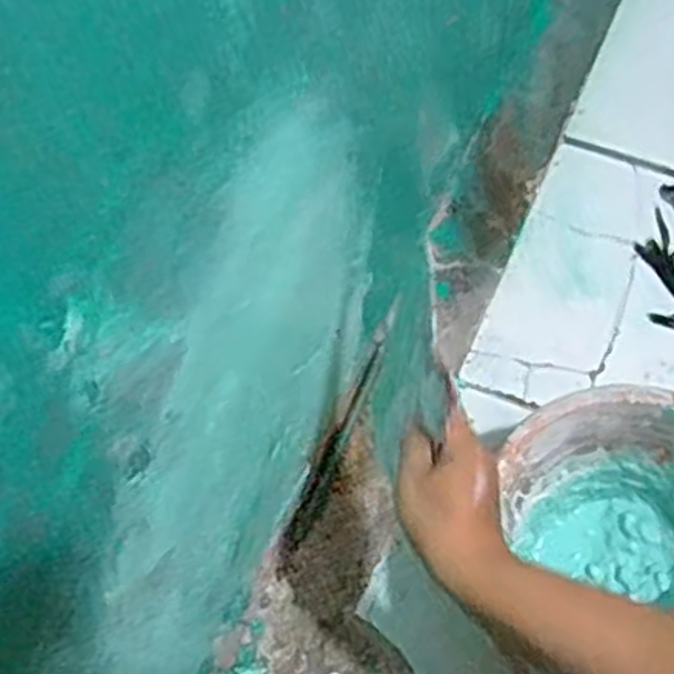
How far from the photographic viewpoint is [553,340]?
34.20 inches

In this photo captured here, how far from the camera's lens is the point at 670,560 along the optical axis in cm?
72.3

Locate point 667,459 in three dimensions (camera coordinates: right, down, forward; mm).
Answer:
(273, 100, 693)

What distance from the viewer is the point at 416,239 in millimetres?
892

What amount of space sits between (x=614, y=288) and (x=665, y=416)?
0.255 metres

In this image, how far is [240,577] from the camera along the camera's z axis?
727 millimetres

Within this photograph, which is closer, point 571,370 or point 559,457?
point 559,457

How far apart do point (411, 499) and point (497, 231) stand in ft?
1.469

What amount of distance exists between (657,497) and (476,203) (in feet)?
1.171

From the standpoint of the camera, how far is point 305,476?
0.804m

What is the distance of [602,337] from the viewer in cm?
86.3

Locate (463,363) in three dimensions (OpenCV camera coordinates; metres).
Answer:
(0.126, 0.028, 0.863)

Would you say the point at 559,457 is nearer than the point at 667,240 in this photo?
Yes

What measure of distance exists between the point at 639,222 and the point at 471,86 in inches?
8.62

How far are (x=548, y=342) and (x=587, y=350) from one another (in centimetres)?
3.9

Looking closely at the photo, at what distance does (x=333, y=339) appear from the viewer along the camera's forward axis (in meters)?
0.760

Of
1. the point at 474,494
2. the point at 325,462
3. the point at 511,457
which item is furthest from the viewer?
the point at 325,462

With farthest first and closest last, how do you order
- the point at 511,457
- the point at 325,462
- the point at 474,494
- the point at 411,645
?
the point at 325,462 → the point at 411,645 → the point at 511,457 → the point at 474,494

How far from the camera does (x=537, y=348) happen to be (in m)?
0.868

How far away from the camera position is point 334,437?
83.6cm

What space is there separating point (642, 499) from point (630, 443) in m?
0.083

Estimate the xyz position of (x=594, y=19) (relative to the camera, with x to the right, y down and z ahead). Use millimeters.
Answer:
(288, -346, 1008)
